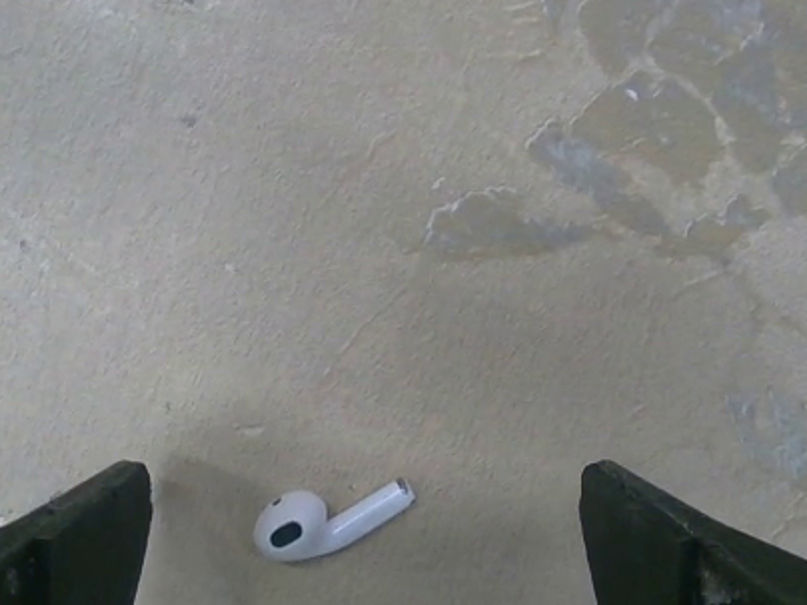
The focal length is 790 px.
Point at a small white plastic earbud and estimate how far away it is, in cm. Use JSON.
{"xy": [292, 530], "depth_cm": 16.4}
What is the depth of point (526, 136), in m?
0.16
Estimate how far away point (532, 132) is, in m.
0.16
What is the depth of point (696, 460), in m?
0.17
